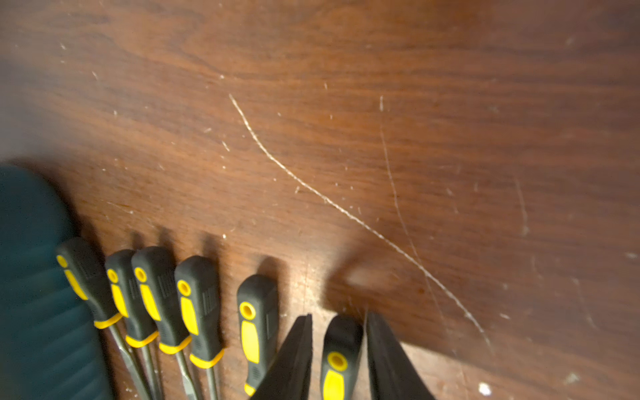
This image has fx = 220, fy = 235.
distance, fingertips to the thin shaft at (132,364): 18.0 centimeters.
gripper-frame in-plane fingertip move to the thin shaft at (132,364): Left by 15.3 centimeters, down by 8.9 centimeters.
